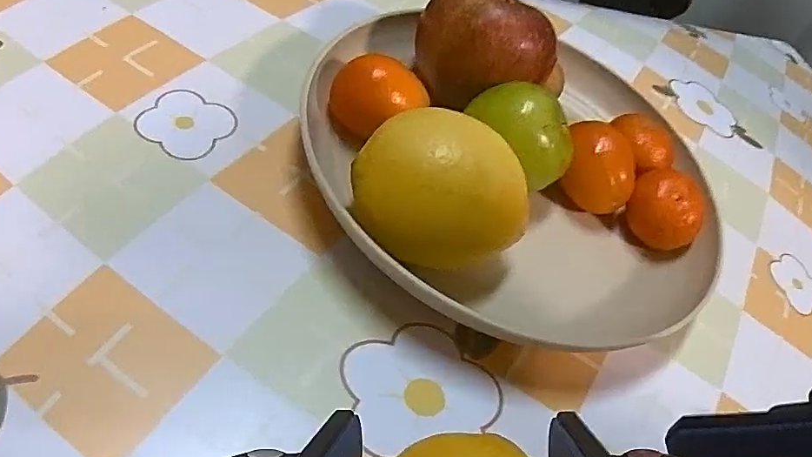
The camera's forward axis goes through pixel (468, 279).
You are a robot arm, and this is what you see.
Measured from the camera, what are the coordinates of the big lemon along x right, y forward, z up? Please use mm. (-4, 207, 28)
